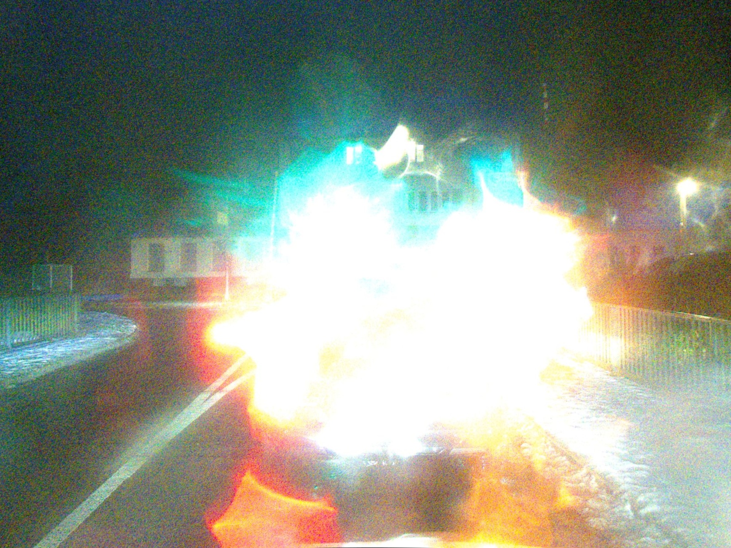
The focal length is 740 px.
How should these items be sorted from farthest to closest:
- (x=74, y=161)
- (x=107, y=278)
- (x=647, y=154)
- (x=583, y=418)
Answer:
1. (x=74, y=161)
2. (x=107, y=278)
3. (x=647, y=154)
4. (x=583, y=418)

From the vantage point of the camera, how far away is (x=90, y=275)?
196ft

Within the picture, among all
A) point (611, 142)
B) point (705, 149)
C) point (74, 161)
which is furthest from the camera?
point (74, 161)

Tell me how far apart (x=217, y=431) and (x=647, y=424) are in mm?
4085

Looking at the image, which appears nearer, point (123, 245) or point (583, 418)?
point (583, 418)

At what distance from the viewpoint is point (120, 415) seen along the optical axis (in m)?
8.15

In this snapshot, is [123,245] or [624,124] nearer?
[624,124]

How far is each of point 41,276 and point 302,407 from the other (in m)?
13.7

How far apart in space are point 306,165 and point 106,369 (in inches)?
1553

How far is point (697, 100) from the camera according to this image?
11.2 meters

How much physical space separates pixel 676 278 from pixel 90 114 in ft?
230

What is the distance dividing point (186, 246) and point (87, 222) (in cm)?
1828

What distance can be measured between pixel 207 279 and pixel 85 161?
24.0 meters

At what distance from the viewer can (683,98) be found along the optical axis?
1429cm

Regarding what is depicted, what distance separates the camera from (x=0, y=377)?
34.7 ft

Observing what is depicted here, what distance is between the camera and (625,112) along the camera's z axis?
15.4m

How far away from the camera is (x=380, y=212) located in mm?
49471

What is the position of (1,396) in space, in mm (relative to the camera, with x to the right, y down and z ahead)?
(-4732, 1520, 9619)

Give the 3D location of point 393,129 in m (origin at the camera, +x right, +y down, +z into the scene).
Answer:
(1.86, -9.19, 49.35)

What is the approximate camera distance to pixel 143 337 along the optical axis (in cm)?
1846

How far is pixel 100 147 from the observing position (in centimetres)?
6699

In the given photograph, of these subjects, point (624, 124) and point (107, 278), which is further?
point (107, 278)

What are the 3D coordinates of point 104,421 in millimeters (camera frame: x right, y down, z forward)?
(-2681, 1450, 7612)
